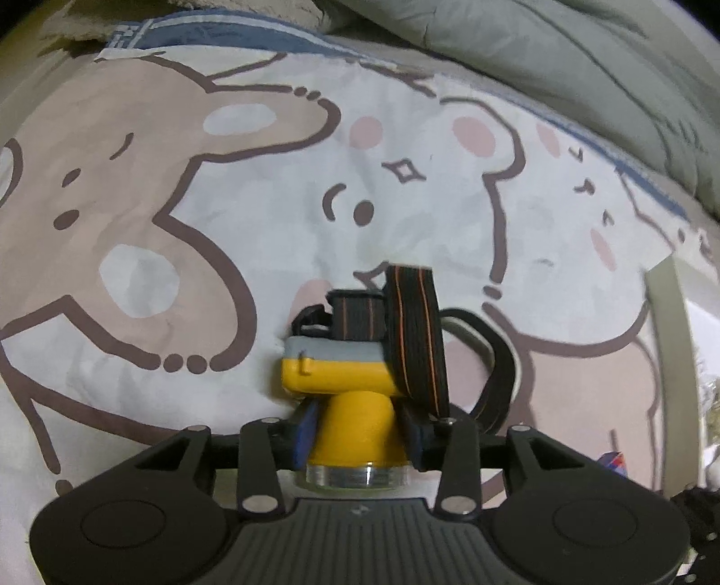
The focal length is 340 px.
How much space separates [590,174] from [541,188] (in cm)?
10.2

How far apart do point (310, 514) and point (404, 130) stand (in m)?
0.29

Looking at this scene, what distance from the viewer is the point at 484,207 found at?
24.9 cm

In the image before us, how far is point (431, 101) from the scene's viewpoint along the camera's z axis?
26.9 cm

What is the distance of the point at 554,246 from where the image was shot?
0.825 feet

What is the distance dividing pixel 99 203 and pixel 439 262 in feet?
0.85

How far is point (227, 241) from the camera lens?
0.20m

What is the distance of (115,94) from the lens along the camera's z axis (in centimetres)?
21.0

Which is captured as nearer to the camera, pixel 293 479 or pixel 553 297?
pixel 293 479

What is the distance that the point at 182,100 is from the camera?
0.23m

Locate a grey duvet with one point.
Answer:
(562, 59)

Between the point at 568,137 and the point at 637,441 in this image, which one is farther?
the point at 568,137

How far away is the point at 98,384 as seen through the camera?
14.5 cm

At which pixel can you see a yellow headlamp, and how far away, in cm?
(338, 373), 12.6 cm

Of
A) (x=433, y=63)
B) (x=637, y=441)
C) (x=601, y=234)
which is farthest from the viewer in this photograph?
(x=433, y=63)

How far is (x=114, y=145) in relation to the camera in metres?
0.20

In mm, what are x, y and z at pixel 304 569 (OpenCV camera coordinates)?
(-9, 39, 44)

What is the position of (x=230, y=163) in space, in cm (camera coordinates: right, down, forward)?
(-9.9, -12.7, 22.3)

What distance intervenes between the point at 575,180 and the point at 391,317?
0.31m
